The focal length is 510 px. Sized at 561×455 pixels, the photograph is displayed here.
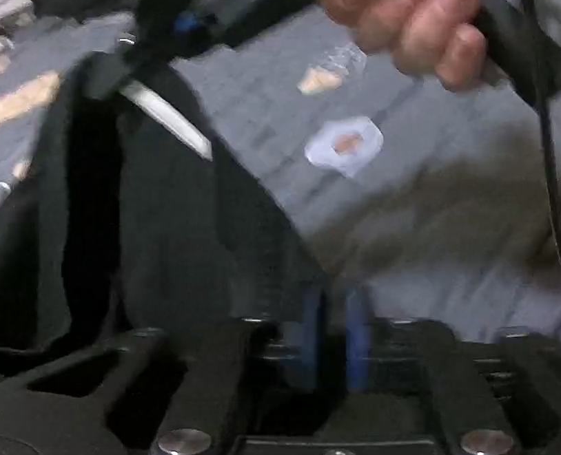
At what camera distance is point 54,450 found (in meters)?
0.060

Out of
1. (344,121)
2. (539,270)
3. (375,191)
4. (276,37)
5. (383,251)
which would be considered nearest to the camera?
(539,270)

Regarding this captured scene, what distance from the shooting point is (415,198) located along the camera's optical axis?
1.069 ft

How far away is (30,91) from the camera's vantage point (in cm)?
90.5

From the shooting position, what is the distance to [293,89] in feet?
1.672

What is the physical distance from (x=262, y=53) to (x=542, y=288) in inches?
18.69

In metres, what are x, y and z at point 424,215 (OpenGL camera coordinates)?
(0.088, 0.007, -0.310)

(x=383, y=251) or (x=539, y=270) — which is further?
(x=383, y=251)

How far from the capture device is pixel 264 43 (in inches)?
25.52

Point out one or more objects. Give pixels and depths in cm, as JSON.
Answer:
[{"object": "grey quilted bed", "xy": [393, 198], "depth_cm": 33.3}]

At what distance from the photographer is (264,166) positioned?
0.415m

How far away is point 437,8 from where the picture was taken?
6.29 inches

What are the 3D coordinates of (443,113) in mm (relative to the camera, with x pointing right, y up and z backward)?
(130, 91, -392)

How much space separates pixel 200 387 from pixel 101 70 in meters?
0.198

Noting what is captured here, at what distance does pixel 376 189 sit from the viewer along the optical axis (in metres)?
0.346

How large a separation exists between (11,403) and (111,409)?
1.6 centimetres

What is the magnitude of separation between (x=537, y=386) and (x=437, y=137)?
1.051ft

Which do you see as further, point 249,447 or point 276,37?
point 276,37
